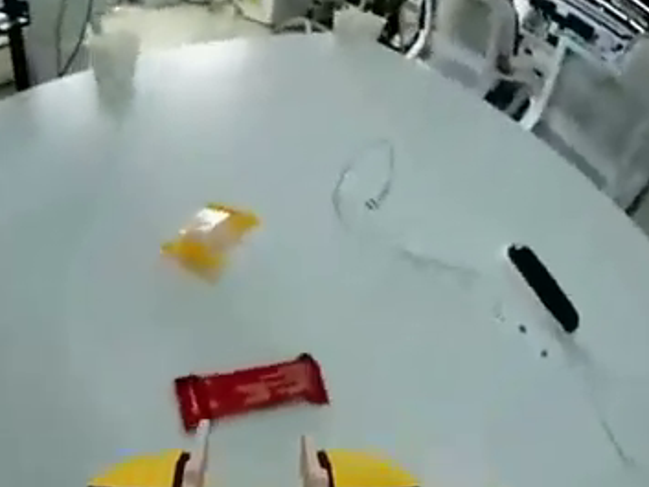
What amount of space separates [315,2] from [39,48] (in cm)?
258.3

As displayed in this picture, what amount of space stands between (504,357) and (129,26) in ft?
12.29

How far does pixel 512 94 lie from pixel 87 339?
208.6 centimetres

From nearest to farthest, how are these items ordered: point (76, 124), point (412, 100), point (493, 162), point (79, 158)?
point (79, 158) → point (76, 124) → point (493, 162) → point (412, 100)

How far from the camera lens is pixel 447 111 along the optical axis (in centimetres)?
69.4

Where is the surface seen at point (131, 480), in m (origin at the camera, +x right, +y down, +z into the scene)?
(-0.043, 0.055, 0.070)

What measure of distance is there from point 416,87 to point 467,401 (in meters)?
0.64

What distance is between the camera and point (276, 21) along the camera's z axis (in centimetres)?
332.5

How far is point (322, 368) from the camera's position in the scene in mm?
269

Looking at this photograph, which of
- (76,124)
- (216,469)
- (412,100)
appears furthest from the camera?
(412,100)

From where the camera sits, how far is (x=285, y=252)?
1.108 feet

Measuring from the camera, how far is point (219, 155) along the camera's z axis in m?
0.42

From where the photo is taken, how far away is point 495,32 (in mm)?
1443

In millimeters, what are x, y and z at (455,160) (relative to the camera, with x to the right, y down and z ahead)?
(196, -122, 551)

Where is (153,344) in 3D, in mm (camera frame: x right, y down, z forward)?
(-117, 70, 246)

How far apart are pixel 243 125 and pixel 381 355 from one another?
32.8 cm

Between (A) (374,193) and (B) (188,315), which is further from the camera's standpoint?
(A) (374,193)

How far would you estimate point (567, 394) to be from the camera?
31.0 cm

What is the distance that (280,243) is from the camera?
1.126 ft

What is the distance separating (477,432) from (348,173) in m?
0.30

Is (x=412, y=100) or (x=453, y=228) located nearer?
(x=453, y=228)

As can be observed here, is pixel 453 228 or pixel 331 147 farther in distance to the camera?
pixel 331 147

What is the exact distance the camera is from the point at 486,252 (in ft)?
1.36
